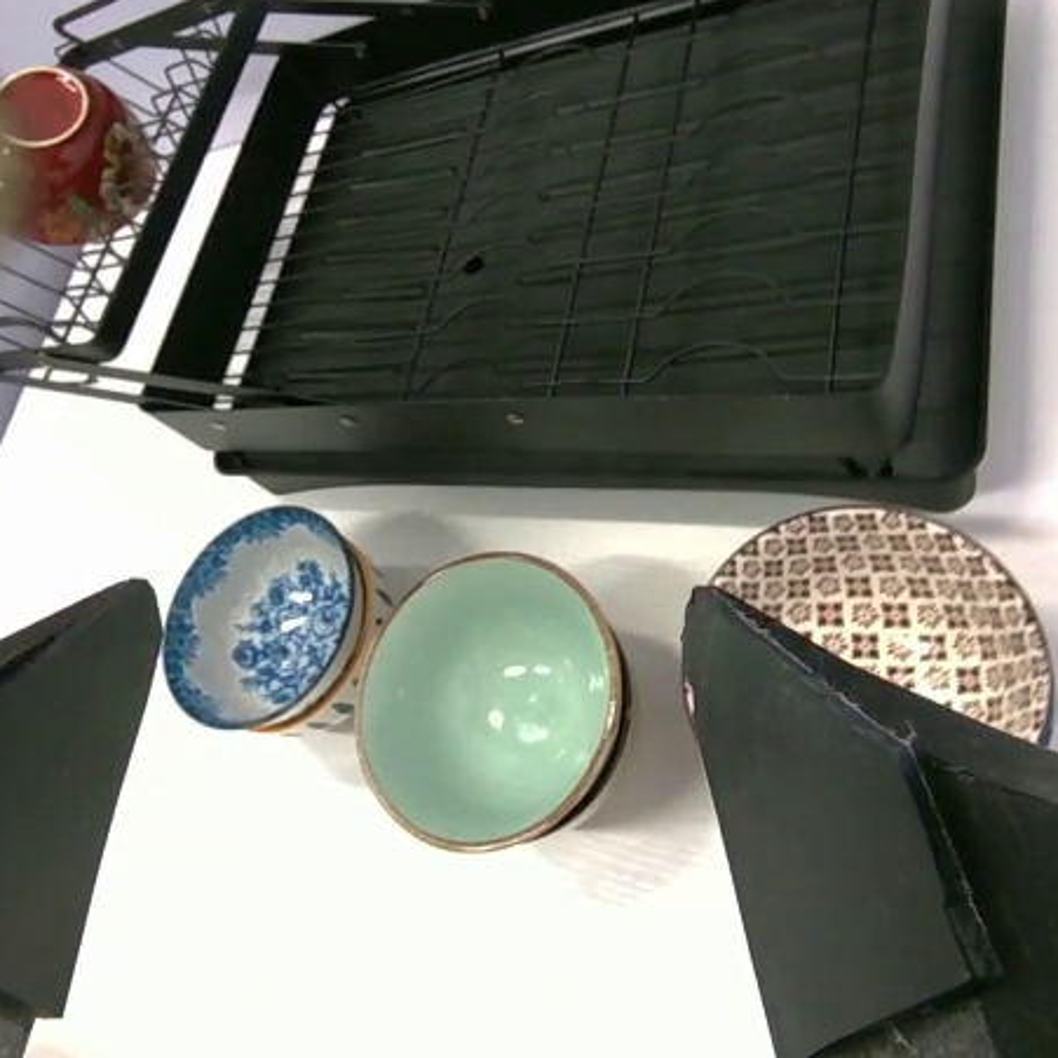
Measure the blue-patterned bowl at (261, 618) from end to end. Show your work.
Real size: about 11.7 cm
Edges: (212, 727), (321, 517)
Apparent size = sqrt((321 - 212)^2 + (727 - 517)^2) = 237 px
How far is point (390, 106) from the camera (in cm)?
65.3
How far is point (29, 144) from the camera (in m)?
0.550
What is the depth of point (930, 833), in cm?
7.2
